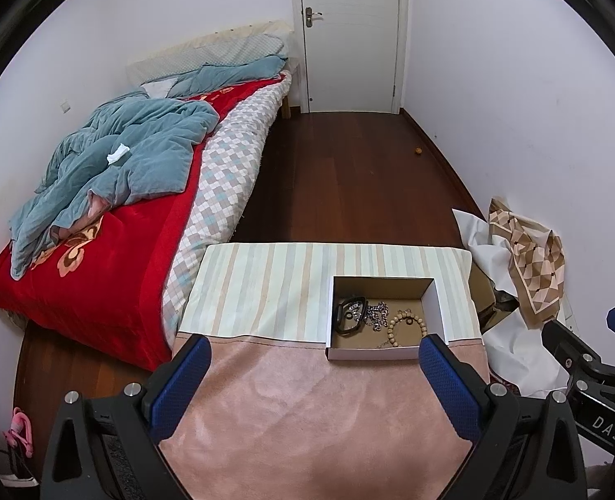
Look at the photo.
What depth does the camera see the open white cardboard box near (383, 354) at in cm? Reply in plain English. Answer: In this image, the depth of the open white cardboard box near (383, 354) is roughly 34.7 centimetres.
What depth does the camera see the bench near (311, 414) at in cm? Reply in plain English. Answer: In this image, the depth of the bench near (311, 414) is roughly 32.9 centimetres.
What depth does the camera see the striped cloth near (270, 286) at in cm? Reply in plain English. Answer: In this image, the depth of the striped cloth near (270, 286) is roughly 48.2 centimetres.
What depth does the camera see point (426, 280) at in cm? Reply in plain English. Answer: In this image, the depth of point (426, 280) is roughly 39.3 centimetres.
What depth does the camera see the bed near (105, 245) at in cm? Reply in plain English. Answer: In this image, the depth of the bed near (105, 245) is roughly 50.5 centimetres.
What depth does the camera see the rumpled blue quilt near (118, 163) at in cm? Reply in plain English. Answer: In this image, the depth of the rumpled blue quilt near (118, 163) is roughly 62.6 centimetres.
